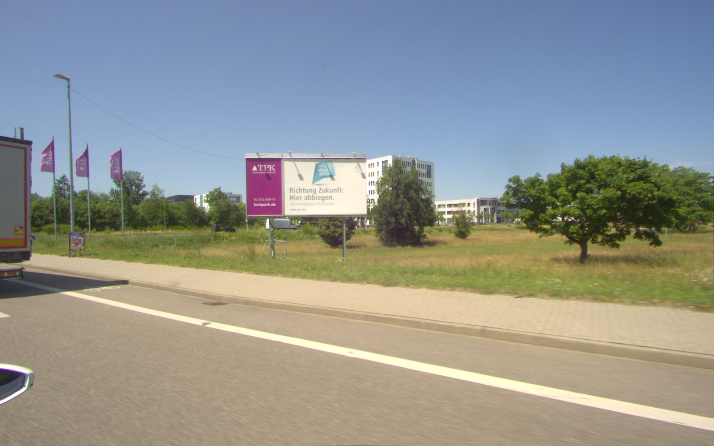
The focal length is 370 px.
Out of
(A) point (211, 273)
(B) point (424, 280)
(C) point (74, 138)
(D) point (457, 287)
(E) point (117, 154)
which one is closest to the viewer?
(D) point (457, 287)

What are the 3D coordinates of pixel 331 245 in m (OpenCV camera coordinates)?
(-3.98, 2.29, 54.97)

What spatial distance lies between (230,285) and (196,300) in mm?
1287

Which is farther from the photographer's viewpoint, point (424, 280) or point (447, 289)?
point (424, 280)

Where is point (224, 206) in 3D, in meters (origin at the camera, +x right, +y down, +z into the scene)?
(-23.25, -4.03, 64.02)

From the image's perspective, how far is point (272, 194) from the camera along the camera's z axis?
79.6 ft

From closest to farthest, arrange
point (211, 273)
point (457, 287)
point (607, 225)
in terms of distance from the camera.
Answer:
1. point (457, 287)
2. point (211, 273)
3. point (607, 225)

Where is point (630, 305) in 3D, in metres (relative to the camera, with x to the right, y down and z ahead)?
(4.71, 1.25, 6.29)

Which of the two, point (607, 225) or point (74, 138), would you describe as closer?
point (74, 138)

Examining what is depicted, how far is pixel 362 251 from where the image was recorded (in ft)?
163

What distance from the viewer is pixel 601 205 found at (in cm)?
2010

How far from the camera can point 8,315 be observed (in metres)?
6.67

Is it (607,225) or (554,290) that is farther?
(607,225)

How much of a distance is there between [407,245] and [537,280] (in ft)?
160

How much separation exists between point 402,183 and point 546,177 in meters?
30.8

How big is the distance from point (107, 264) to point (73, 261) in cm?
241

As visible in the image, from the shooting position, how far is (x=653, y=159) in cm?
2005

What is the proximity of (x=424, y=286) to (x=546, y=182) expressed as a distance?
825 inches

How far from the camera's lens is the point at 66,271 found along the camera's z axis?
1348 centimetres

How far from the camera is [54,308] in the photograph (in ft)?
24.2

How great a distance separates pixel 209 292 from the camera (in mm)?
8908

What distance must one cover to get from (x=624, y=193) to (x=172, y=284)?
2244 centimetres

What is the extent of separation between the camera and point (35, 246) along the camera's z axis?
29.0 ft
